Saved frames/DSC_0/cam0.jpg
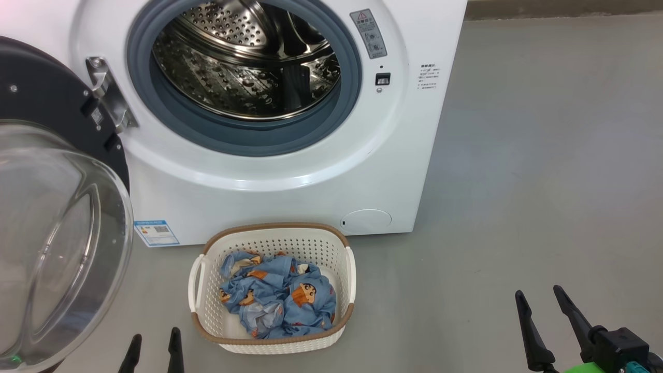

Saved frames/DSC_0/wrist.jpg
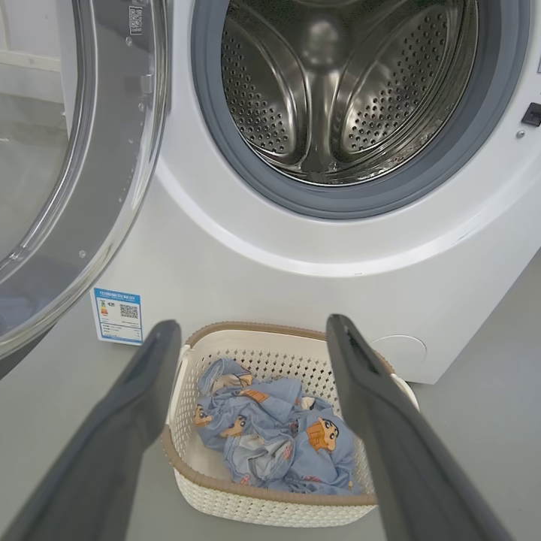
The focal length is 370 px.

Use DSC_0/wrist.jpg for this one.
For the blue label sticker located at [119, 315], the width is 6.8 cm.
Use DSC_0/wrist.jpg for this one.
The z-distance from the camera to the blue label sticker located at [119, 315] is 53.7 cm.
